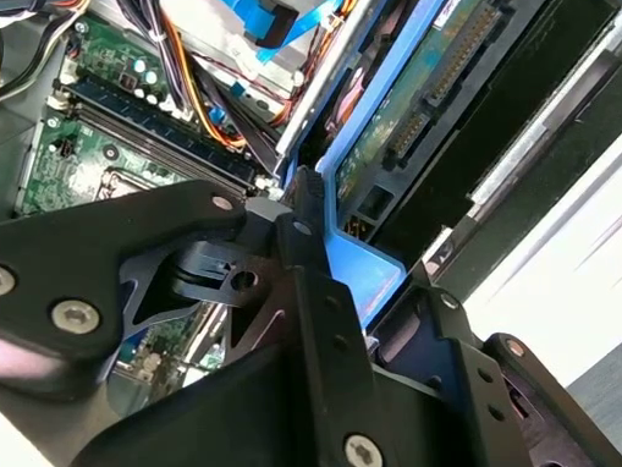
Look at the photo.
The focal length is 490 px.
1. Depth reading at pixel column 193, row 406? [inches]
2.6 inches.
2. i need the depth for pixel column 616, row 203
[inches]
14.8 inches.
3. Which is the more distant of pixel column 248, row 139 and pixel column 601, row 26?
Pixel column 248, row 139.
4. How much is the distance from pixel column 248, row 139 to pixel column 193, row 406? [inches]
9.1 inches.
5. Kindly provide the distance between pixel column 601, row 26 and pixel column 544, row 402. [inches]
3.5 inches.
